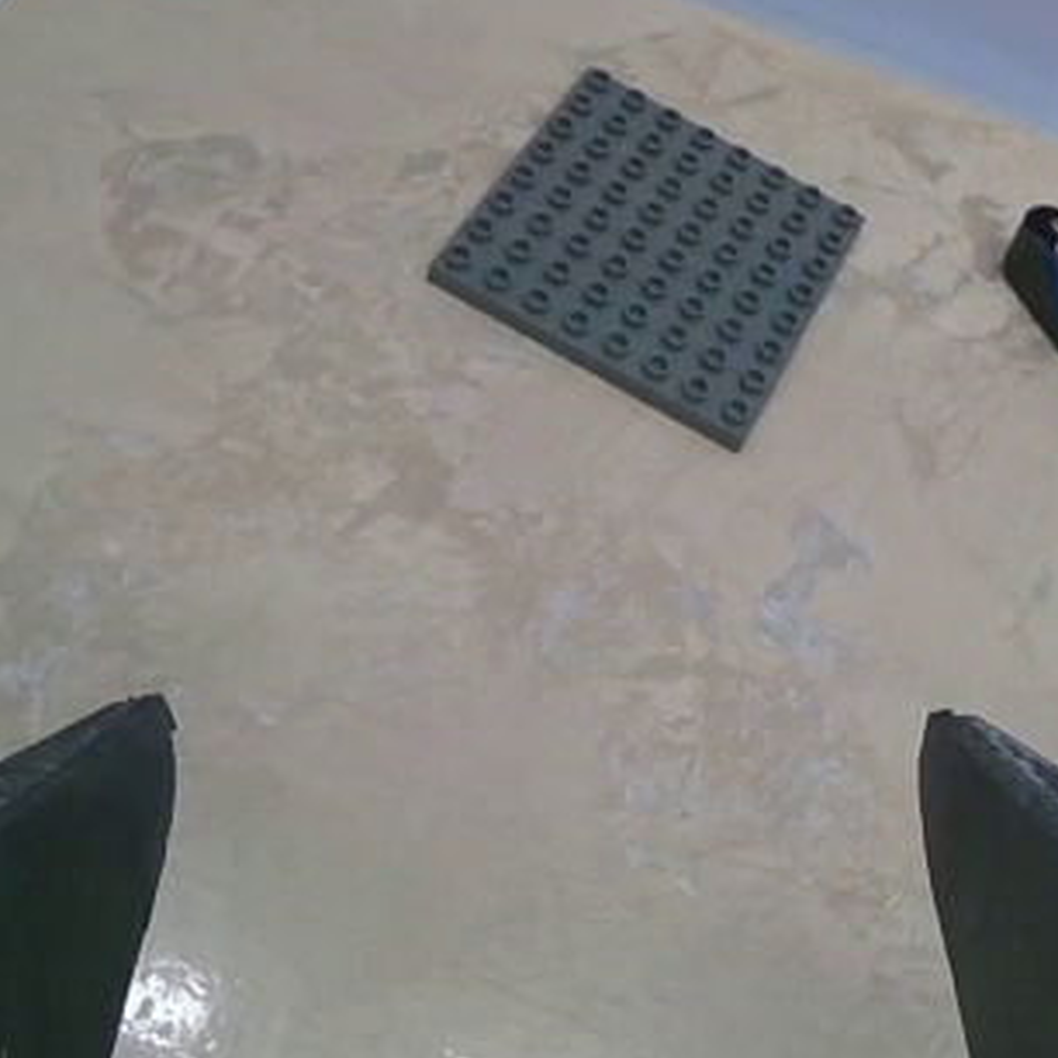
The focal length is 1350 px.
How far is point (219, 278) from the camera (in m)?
0.462
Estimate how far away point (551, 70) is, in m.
0.549
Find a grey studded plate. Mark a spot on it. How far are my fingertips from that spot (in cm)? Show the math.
Where the fingertips would meet: pixel (545, 742), depth ≈ 14.8 cm
Grey studded plate: pixel (641, 247), depth ≈ 50.1 cm
Forward = object depth - fingertip depth = 50.1 - 14.8 = 35.3 cm
Right of the fingertips ≈ 1.6 cm
Down from the fingertips ≈ -12.5 cm
Distance = √(forward² + right² + down²) = √(35.3² + 1.6² + (-12.5)²) = 37.5 cm
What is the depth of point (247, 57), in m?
0.513
